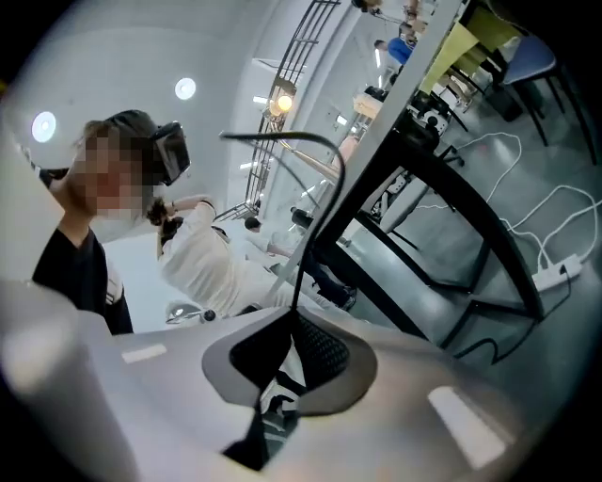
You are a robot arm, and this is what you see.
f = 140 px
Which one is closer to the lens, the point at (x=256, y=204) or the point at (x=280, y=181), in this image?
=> the point at (x=280, y=181)
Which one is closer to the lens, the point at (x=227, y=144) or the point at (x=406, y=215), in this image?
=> the point at (x=406, y=215)
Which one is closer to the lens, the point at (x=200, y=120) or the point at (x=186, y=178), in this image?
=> the point at (x=200, y=120)
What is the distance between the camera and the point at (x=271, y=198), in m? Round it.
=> 4.2 m
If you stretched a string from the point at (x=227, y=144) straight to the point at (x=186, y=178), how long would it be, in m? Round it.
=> 2.0 m
